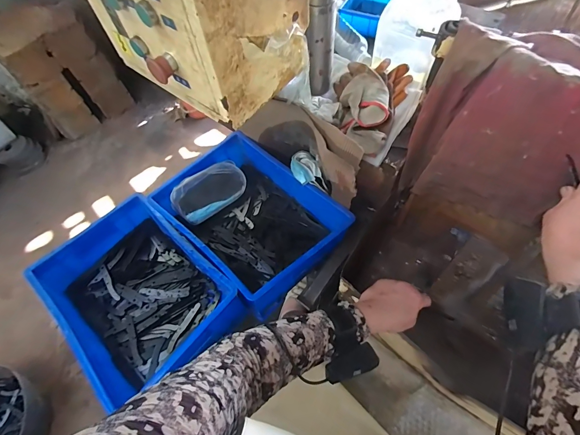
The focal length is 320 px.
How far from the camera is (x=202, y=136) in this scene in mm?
1903

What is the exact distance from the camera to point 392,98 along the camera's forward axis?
63.4 centimetres

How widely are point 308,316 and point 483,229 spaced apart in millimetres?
343

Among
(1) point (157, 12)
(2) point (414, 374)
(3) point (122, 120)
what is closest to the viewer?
(1) point (157, 12)

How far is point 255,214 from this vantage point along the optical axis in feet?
2.802

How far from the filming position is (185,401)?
275 mm

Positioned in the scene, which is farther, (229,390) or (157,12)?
(157,12)

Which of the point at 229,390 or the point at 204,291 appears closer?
the point at 229,390

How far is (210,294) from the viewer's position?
2.544 feet

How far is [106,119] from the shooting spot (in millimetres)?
1902

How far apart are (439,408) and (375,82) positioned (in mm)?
606

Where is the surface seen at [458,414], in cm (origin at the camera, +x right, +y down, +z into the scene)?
(29.5, 34.3, 55.9)

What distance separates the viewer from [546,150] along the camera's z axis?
45.0cm

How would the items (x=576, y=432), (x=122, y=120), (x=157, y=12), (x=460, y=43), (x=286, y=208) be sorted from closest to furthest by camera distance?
(x=576, y=432)
(x=157, y=12)
(x=460, y=43)
(x=286, y=208)
(x=122, y=120)

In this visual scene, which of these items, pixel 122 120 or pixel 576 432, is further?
pixel 122 120

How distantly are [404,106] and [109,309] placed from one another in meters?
0.799

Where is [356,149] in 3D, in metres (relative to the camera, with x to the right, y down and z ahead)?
(0.120, -0.122, 0.575)

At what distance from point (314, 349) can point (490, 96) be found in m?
0.434

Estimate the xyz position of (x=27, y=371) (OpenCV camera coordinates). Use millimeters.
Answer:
(-1001, 587, 1209)

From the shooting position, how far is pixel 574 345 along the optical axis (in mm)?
289

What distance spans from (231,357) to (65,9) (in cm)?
198.5

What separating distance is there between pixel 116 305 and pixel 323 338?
0.567 meters

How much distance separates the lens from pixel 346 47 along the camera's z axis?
0.779m
